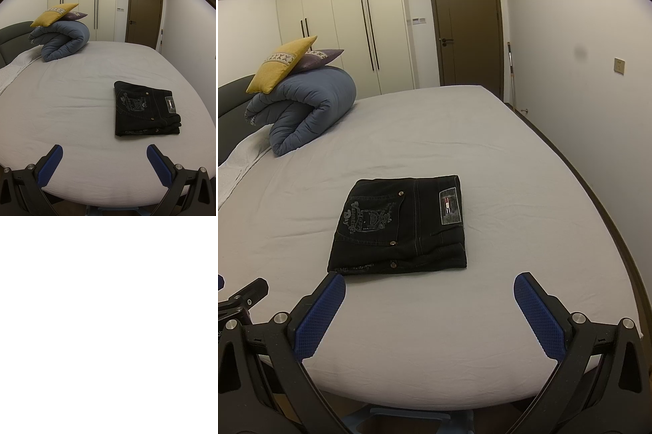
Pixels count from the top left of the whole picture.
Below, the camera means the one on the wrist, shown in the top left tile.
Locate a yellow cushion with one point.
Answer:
[53,14]

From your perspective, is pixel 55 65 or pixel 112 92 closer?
pixel 112 92

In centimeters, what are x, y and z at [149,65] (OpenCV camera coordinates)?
(32.5, -33.5, 69.4)

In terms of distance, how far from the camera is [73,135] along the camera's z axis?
0.965 feet

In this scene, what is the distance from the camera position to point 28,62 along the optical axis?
0.789 meters

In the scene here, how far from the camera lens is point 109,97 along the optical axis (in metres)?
0.416

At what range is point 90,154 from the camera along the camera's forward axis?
0.843ft

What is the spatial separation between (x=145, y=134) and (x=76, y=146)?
212 mm

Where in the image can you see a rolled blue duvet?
(62,43)

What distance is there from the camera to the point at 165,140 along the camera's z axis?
0.292 m

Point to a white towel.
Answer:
[1, 83]

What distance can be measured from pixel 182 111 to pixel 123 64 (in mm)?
476

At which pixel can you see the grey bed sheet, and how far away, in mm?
(71,108), 367 mm

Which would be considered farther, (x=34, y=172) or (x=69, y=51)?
(x=69, y=51)

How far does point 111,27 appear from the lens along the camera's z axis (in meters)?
1.771

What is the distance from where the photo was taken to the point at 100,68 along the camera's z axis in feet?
1.958

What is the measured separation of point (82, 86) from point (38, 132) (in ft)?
0.926

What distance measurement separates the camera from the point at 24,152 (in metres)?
0.229

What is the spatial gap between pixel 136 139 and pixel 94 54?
31.57 inches

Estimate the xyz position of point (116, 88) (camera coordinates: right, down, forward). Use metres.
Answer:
(0.034, -0.082, 0.414)

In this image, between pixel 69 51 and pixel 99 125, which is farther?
pixel 69 51
